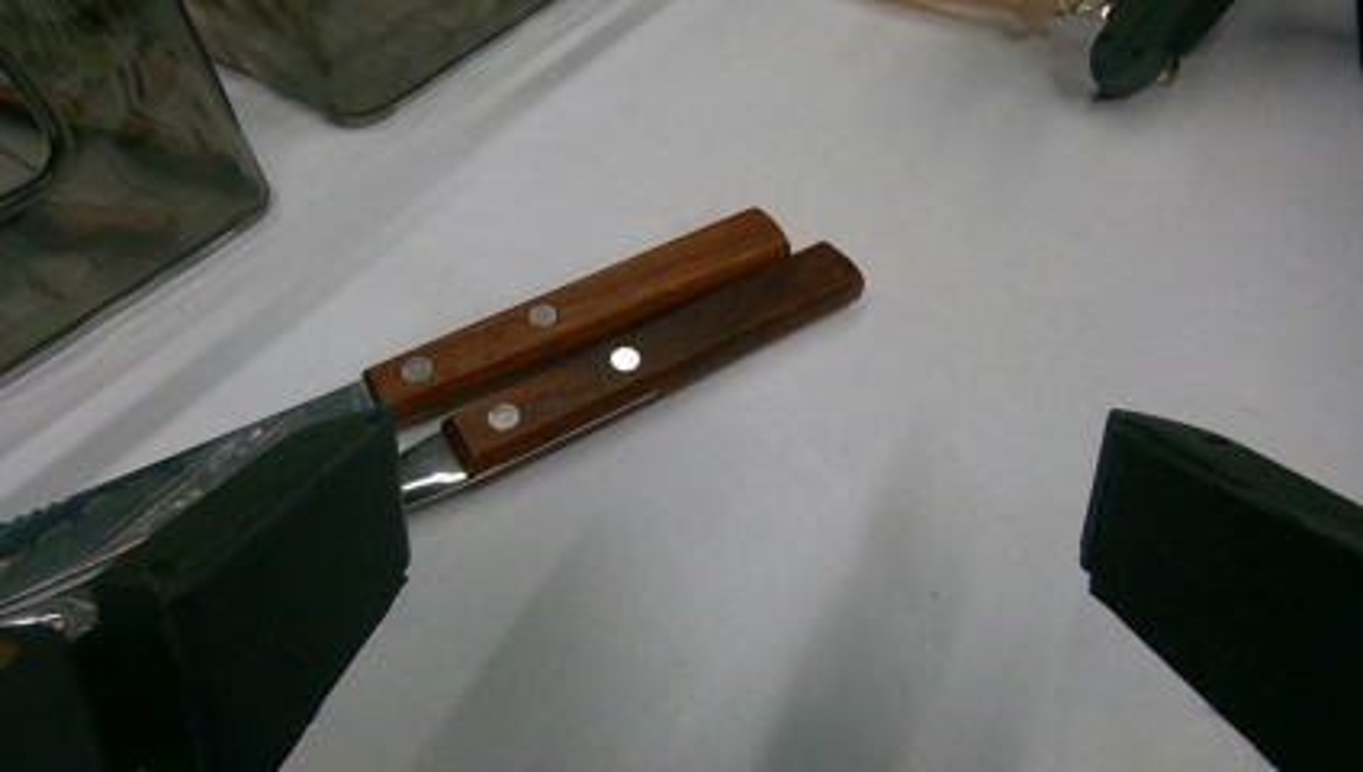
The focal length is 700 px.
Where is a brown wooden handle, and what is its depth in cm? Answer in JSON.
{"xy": [467, 361], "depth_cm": 13.8}
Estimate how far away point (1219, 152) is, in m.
0.22
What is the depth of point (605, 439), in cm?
14.1
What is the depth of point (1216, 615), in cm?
6.8
